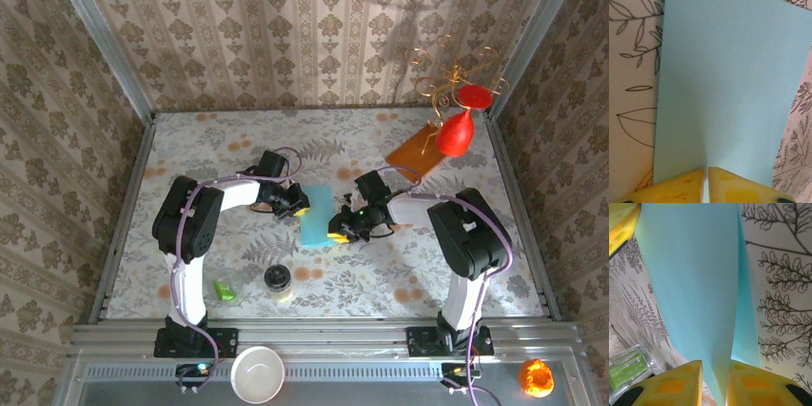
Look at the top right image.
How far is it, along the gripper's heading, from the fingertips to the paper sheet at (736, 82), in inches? 0.4 in
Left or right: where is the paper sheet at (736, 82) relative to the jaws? right
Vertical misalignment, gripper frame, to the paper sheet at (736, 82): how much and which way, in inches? up: 1.7 in
